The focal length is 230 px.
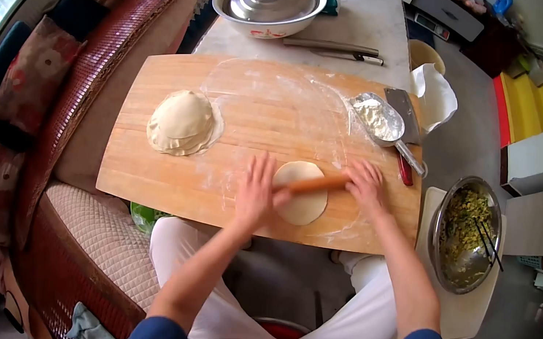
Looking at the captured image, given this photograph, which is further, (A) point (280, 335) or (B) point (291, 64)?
(B) point (291, 64)

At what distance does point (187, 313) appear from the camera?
12.04 inches

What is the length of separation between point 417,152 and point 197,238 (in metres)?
0.632

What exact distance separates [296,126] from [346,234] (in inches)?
11.72

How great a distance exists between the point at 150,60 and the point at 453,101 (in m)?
1.101

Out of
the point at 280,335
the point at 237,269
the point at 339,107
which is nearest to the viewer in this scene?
the point at 280,335

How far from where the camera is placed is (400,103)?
57.6cm

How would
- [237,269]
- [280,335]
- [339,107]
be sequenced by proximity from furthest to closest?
[237,269], [339,107], [280,335]

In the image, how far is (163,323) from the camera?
242mm

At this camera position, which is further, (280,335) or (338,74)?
(338,74)

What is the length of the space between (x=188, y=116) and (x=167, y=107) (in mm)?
75

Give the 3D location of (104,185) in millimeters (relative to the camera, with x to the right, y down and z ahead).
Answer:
(-491, 43, 524)

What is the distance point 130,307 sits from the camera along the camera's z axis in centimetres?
48.3

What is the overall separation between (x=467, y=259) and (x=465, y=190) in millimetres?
232

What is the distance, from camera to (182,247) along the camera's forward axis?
1.457ft

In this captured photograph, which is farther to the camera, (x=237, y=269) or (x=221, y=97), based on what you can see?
(x=237, y=269)

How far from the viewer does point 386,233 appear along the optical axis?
0.413 metres

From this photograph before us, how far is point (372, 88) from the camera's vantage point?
1.953 ft

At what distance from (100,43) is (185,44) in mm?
515

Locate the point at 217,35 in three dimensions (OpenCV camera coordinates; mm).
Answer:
(-194, -478, 681)

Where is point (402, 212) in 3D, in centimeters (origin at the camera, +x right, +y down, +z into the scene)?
(33.7, 11.0, 50.3)

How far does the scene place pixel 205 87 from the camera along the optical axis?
609mm

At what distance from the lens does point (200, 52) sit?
26.56 inches
